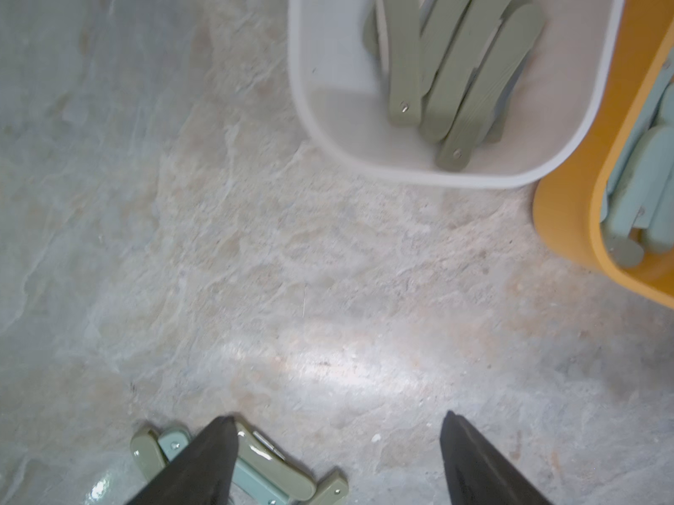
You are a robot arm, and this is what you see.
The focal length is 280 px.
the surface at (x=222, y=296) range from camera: 0.22 m
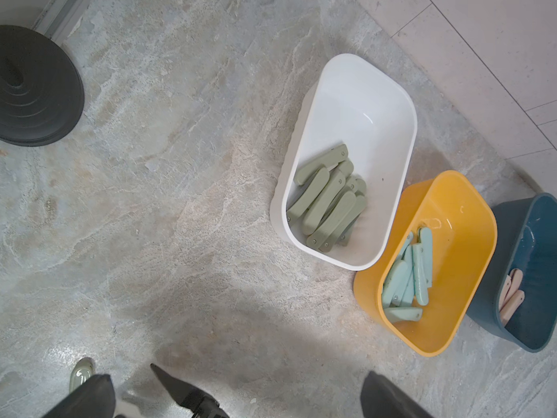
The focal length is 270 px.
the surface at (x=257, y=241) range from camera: 0.37 m
